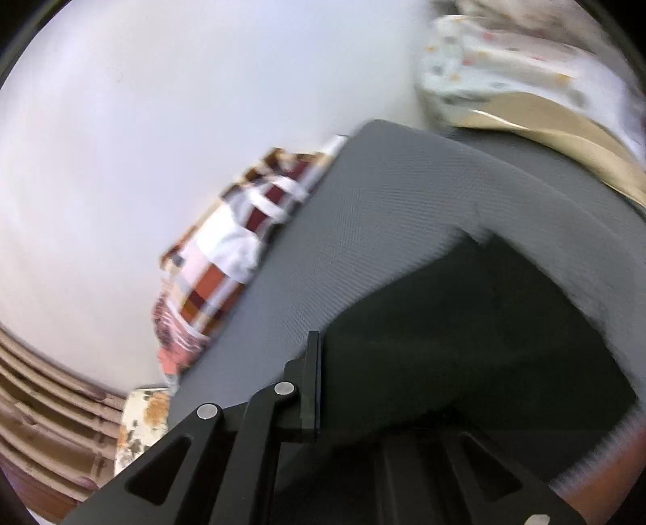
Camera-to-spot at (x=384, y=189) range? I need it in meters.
0.284 metres.
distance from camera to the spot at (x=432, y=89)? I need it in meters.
0.398 metres.
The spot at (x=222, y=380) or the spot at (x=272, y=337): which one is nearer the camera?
The spot at (x=272, y=337).
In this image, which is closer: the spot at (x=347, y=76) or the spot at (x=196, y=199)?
The spot at (x=347, y=76).
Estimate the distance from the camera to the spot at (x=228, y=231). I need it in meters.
0.490 metres.
